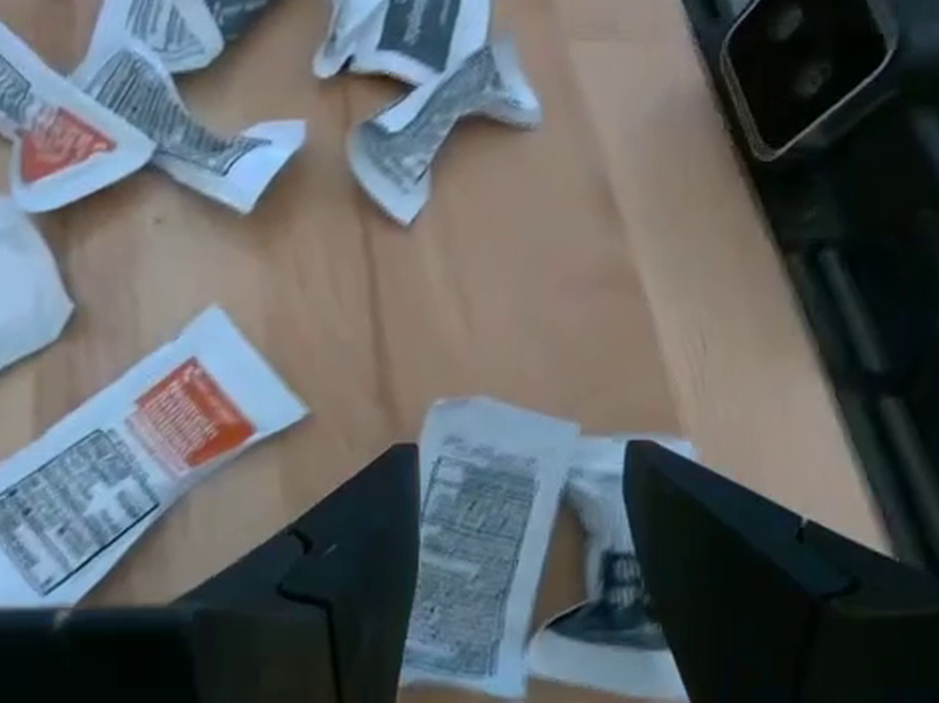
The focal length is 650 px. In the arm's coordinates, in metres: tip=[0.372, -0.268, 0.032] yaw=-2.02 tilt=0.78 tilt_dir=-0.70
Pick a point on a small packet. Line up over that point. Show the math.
Small packet: pixel (481, 88)
Where the gripper would land: (484, 486)
Error right in the picture ≈ 0.001 m
Error up in the picture ≈ 0.103 m
Picture right, in the arm's axes = (cos(yaw), sin(yaw)) = (cos(-2.02), sin(-2.02)) = (-0.434, -0.901)
Picture up, in the arm's axes = (-sin(yaw), cos(yaw)) = (0.901, -0.434)
Move = error right × picture right + error up × picture up = 0.001 × (-0.434, -0.901) + 0.103 × (0.901, -0.434) = (0.092, -0.046) m
Goal = tip + move = (0.372, -0.268) + (0.092, -0.046) = (0.464, -0.314) m
Length of the move = √(0.092² + (-0.046)²) = 0.103 m
Lined up to begin with (within 0.02 m)? 0.103 ≥ 0.02, so no
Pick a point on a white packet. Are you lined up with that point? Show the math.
White packet: pixel (42, 522)
Where the gripper would land: (484, 486)
Error right in the picture ≈ -0.082 m
Error up in the picture ≈ -0.008 m
Picture right, in the arm's axes = (cos(yaw), sin(yaw)) = (cos(-2.02), sin(-2.02)) = (-0.434, -0.901)
Picture up, in the arm's axes = (-sin(yaw), cos(yaw)) = (0.901, -0.434)
Move = error right × picture right + error up × picture up = -0.082 × (-0.434, -0.901) + (-0.008) × (0.901, -0.434) = (0.028, 0.077) m
Goal = tip + move = (0.372, -0.268) + (0.028, 0.077) = (0.400, -0.191) m
Length of the move = √(0.028² + 0.077²) = 0.082 m
Lined up (within 0.02 m)? 0.082 ≥ 0.02, so no
